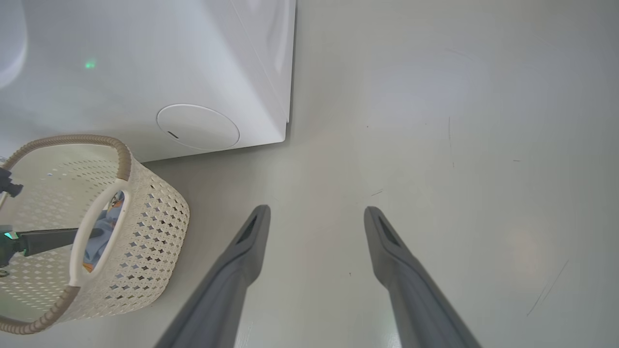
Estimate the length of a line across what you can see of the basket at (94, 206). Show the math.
Real span: about 21.0 cm
Opposite edges: (94, 135), (94, 316)
Span in the image = 316 - 135 = 181 px
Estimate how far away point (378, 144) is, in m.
0.342
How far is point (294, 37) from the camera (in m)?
0.486
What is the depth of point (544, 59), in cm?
33.2
